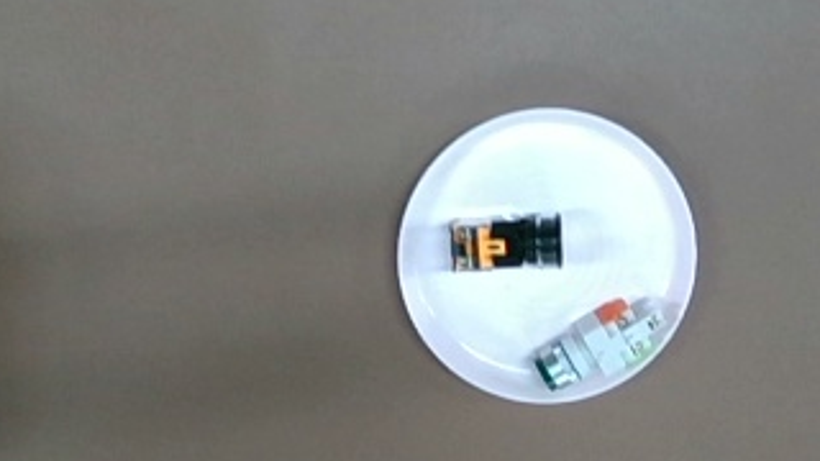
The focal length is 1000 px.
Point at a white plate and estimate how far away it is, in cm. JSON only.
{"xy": [549, 160], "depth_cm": 61.6}
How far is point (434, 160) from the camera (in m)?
0.622
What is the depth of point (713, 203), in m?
0.623
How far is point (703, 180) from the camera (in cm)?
62.2
